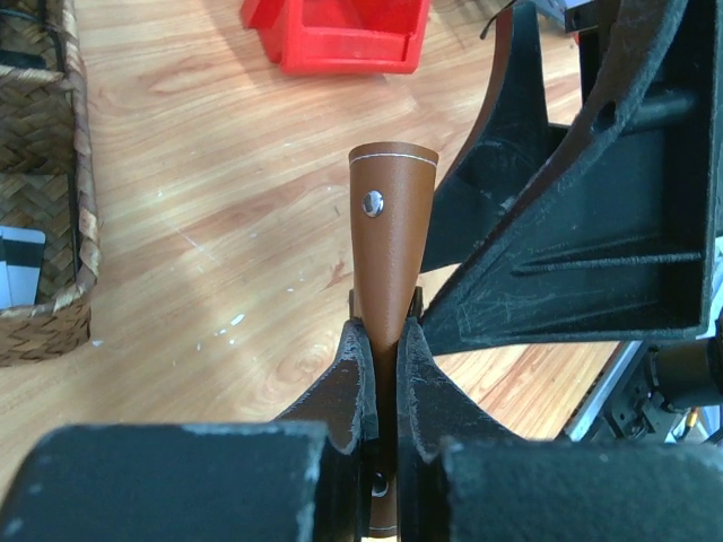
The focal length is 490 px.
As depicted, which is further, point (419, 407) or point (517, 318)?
point (517, 318)

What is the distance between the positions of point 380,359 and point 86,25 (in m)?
0.293

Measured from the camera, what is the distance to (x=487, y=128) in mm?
198

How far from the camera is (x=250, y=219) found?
0.307m

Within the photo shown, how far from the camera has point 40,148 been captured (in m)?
0.235

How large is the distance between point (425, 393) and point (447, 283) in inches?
2.31

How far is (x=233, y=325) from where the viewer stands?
0.281 meters

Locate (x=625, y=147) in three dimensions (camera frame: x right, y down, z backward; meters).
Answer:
(0.070, -0.033, -0.124)

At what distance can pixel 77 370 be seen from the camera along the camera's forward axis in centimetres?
23.7

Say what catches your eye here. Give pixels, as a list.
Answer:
- wicker basket (76, 227)

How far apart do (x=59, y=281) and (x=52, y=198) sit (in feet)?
0.145

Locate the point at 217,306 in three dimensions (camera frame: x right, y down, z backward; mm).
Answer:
(-80, 20, -280)

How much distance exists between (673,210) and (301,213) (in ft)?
0.777

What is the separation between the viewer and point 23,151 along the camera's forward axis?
23.5 cm

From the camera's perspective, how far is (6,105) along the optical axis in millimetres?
205

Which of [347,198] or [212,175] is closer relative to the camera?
[212,175]

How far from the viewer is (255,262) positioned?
0.984 feet

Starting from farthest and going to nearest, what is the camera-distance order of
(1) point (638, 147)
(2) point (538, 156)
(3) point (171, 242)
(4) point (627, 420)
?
(4) point (627, 420)
(3) point (171, 242)
(2) point (538, 156)
(1) point (638, 147)
